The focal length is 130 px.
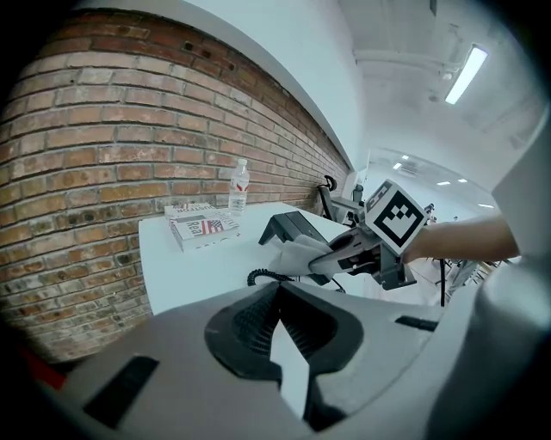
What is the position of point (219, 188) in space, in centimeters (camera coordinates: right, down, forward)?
(-25.4, -13.6, 53.6)

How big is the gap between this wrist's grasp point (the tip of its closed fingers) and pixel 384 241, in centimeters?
13.1

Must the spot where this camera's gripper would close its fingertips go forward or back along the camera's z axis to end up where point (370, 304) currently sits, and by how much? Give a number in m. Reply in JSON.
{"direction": "back", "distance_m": 0.054}

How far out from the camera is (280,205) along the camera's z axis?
837mm

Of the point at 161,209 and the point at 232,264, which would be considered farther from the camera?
the point at 161,209

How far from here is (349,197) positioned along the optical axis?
2.756 meters

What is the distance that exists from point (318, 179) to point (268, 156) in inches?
34.30

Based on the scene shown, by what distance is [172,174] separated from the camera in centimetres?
36.8

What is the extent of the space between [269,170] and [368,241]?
2.266 ft

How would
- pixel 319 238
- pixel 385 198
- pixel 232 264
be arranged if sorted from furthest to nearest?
pixel 319 238, pixel 232 264, pixel 385 198

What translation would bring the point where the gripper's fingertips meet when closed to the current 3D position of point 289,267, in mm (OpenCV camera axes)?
(17, 40, 132)

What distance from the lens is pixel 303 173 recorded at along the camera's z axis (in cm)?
107.4

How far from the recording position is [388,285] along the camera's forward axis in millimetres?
159

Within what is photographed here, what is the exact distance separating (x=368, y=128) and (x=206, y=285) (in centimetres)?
360.5

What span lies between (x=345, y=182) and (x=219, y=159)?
2910 mm

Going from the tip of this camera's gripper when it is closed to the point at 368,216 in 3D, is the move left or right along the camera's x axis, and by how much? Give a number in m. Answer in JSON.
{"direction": "right", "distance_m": 0.111}

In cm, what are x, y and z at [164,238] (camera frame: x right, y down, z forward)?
(-29.9, 5.0, 28.0)

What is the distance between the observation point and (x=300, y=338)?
0.072m

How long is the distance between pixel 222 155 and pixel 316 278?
0.553 metres

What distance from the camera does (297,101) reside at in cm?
68.2

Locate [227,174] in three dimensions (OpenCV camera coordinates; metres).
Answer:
(-0.220, -0.204, 0.544)

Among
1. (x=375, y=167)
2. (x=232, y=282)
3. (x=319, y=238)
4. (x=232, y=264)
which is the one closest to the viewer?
(x=232, y=282)

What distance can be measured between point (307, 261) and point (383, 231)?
13.8 cm

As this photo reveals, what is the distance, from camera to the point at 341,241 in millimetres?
229

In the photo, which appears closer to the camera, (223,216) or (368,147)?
(223,216)

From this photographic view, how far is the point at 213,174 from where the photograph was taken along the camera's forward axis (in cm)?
49.2
